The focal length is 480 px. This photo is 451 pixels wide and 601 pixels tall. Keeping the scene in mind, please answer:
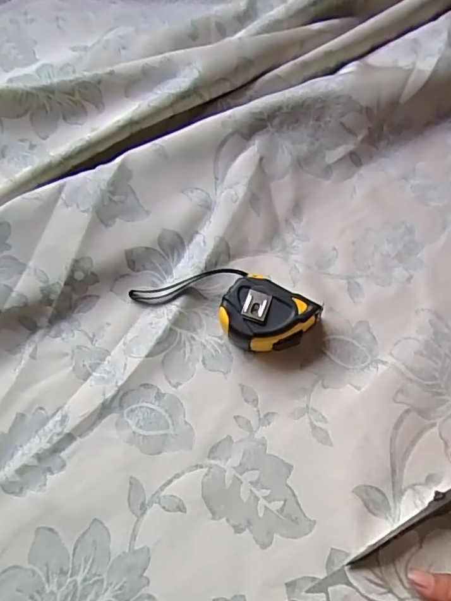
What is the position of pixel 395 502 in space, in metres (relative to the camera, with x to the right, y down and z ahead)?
(0.145, 0.172, 0.408)

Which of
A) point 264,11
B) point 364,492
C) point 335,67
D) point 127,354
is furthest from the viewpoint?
point 264,11

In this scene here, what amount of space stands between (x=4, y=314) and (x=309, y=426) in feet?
1.02

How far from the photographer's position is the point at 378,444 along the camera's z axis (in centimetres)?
42.6

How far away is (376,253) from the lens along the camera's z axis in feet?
1.66

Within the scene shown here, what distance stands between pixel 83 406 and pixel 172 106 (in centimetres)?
33.6

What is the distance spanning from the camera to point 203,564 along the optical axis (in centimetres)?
39.7

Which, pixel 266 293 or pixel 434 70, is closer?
pixel 266 293

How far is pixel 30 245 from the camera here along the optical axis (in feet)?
1.60

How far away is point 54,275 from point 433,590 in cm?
42.9

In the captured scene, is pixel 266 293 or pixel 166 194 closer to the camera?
pixel 266 293

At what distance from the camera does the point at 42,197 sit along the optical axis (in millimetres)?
498

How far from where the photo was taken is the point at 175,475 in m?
0.42

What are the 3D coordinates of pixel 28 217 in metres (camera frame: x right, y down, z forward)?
(-0.201, -0.085, 0.490)

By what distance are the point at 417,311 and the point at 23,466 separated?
15.79 inches

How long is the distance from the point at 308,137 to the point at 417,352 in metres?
0.26

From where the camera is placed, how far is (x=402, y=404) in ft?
1.44

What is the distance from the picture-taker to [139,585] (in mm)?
392

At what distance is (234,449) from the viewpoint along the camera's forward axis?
43.2 cm

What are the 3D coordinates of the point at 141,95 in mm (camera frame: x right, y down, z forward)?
(-97, -239, 558)

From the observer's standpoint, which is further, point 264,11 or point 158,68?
point 264,11

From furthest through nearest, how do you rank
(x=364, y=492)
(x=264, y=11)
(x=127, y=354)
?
(x=264, y=11) → (x=127, y=354) → (x=364, y=492)

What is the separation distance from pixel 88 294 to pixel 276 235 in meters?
0.21
